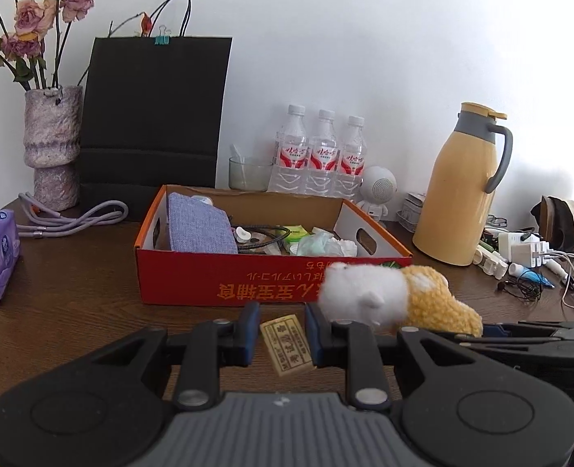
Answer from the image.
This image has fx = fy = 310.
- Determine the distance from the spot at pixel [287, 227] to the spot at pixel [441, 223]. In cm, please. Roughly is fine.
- Straight line: 30 centimetres.
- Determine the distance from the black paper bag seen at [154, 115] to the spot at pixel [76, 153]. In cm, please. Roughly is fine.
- Straight line: 18 centimetres.
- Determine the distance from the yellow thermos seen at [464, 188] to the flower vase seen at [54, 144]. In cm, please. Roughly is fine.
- Straight line: 76 centimetres.
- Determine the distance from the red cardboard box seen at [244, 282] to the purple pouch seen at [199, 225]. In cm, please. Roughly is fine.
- Straight line: 12 centimetres.
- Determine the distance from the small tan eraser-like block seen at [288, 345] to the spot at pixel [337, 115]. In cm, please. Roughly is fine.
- Straight line: 57 centimetres.
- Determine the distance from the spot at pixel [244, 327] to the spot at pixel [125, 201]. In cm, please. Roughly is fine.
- Straight line: 48 centimetres.
